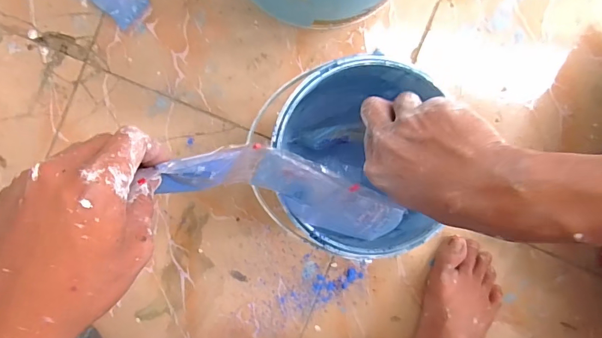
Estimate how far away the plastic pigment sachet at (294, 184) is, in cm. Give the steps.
Opposite edges: (138, 171), (395, 229)
Actual size ≈ 21.5 cm
Apparent size = √((395 - 138)² + (229 - 171)²) = 263 px
Focal length ≈ 410 px
Distance from the camera = focal length × actual size / apparent size = 410 × 21.5 / 263 = 33.5 cm
